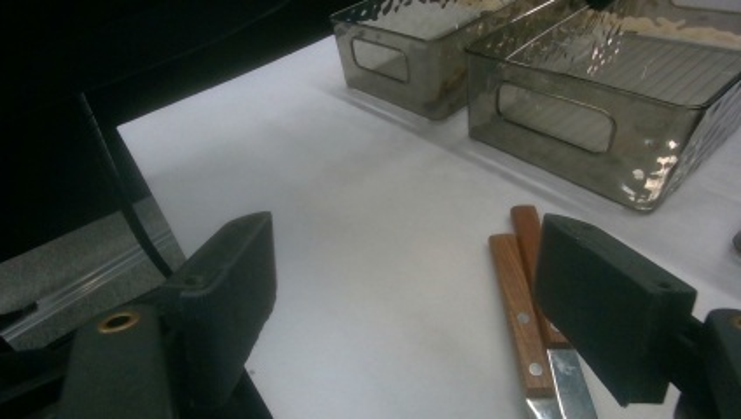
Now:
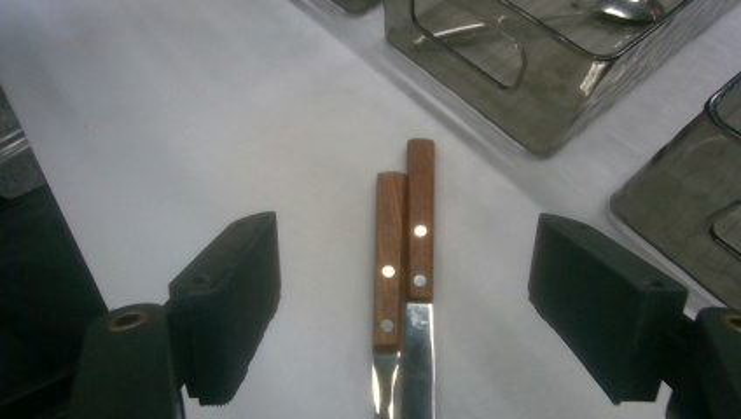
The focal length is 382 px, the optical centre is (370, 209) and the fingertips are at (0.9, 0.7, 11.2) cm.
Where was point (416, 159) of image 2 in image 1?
[523, 222]
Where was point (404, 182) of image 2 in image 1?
[517, 240]
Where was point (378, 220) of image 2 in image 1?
[499, 275]
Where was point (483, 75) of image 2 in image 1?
[572, 148]
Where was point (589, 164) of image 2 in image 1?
[696, 216]
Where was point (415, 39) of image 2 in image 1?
[501, 128]
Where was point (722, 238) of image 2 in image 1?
out of view
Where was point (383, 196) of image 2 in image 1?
[499, 253]
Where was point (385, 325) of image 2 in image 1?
[533, 369]
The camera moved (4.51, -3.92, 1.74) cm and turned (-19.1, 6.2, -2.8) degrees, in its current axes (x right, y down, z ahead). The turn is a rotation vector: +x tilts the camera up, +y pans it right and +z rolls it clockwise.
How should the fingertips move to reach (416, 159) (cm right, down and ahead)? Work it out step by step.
Same point in image 1: (523, 222)
Lens distortion: small
With the camera's turn undone = (523, 222) rotated by (19.1, -6.2, 2.8) degrees = (484, 100)
Disparity in x = 484 − 416 = 68 px
Pixels from centre = 484 − 370 = 114 px
Depth = (focal length × move right − pixels from centre × move ahead) / disparity = (382 × 4.51 − 114 × 1.74) / 68 = (1722.82 − 198.36) / 68 = 1524.46 / 68 = 22.4 cm
Right of the camera = (x − centre x) × depth / focal length = (416 − 370) × 22.4 / 382 = 2.7 cm
Down from the camera = (y − centre y) × depth / focal length = (159 − 209) × 22.4 / 382 = -2.9 cm
Offset = (right, down, depth) − fingertips = (2.7, -2.9, 22.4) − (0.9, 0.7, 11.2) = (1.8, -3.6, 11.2) cm
If I closed now, would that point be between the fingertips? no
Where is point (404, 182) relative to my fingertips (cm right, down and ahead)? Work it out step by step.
Same point in image 1: (517, 240)
Lens distortion: small
With the camera's turn undone = (517, 240) rotated by (19.1, -6.2, 2.8) degrees = (476, 118)
Disparity in x = 476 − 404 = 72 px
Pixels from centre = 476 − 370 = 106 px
Depth = (focal length × move right − pixels from centre × move ahead) / disparity = (382 × 4.51 − 106 × 1.74) / 72 = (1722.82 − 184.44) / 72 = 1538.38 / 72 = 21.4 cm
Right of the camera = (x − centre x) × depth / focal length = (404 − 370) × 21.4 / 382 = 1.9 cm
Down from the camera = (y − centre y) × depth / focal length = (182 − 209) × 21.4 / 382 = -1.5 cm
Offset = (right, down, depth) − fingertips = (1.9, -1.5, 21.4) − (0.9, 0.7, 11.2) = (1.0, -2.2, 10.2) cm
If I closed now, would that point be between the fingertips? no
